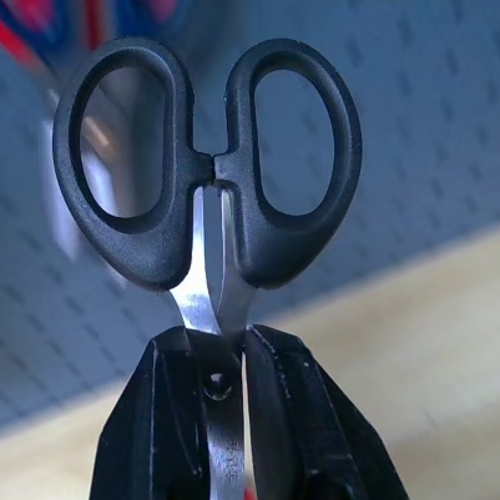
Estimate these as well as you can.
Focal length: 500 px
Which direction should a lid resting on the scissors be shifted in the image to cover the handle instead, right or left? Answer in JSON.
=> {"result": "right"}
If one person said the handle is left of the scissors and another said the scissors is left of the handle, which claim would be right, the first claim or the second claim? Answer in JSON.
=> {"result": "the second claim"}
